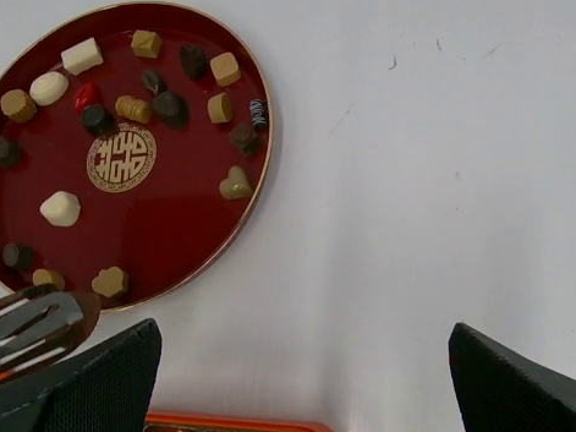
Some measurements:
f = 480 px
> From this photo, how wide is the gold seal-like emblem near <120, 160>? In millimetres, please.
70 mm
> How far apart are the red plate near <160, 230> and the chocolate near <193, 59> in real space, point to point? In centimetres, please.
16.3 cm
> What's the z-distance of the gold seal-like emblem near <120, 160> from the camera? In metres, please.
0.440 m
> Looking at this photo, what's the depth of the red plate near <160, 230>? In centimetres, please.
41.6 cm
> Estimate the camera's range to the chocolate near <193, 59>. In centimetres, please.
43.9 cm
